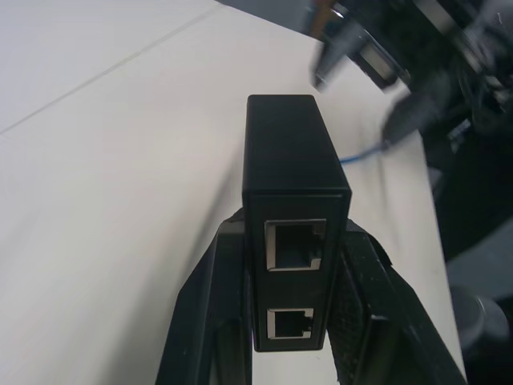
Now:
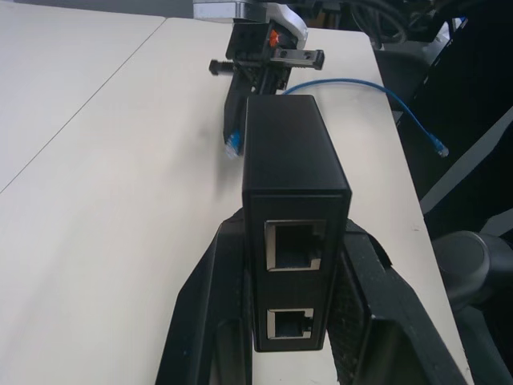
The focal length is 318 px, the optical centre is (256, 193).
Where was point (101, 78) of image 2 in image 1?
[147, 41]
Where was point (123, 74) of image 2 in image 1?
[169, 45]
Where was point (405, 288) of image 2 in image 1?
on the gripper
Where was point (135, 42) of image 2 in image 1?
[187, 18]
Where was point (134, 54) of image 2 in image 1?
[183, 28]
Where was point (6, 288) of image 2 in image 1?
out of view
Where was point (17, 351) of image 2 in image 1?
out of view
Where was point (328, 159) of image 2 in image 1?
on the gripper
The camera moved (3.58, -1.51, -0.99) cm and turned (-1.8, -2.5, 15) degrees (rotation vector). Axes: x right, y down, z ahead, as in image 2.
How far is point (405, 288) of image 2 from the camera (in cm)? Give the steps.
In image 1: it moves with the camera, so can't triangulate
Depth by eye ~ 6.1 cm
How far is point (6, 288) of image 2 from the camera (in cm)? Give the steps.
In image 1: out of view, so can't triangulate
Depth by eye ~ 21.9 cm
